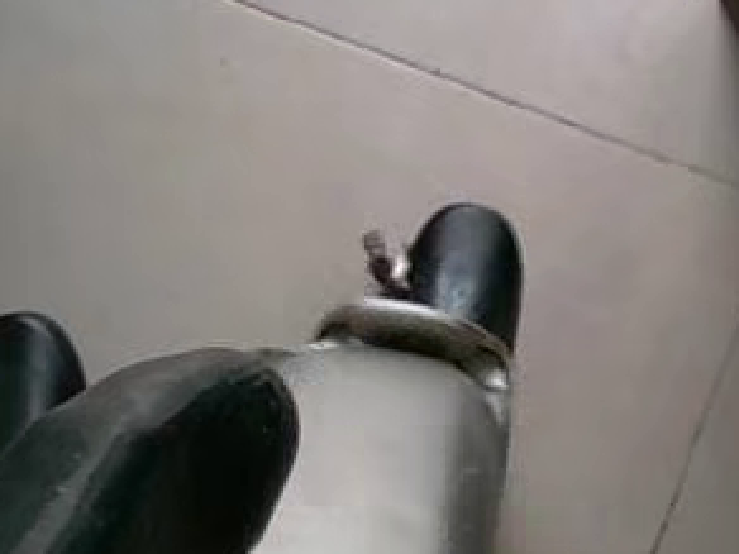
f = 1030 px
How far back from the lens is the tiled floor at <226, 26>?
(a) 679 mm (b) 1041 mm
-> (a) 679 mm
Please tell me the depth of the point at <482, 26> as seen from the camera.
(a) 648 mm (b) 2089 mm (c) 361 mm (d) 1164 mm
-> (a) 648 mm
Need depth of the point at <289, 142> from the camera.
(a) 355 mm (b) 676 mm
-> (b) 676 mm
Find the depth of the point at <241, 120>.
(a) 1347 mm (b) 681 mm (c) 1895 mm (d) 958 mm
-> (b) 681 mm
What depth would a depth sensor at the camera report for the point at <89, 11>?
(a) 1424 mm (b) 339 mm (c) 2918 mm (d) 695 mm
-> (d) 695 mm
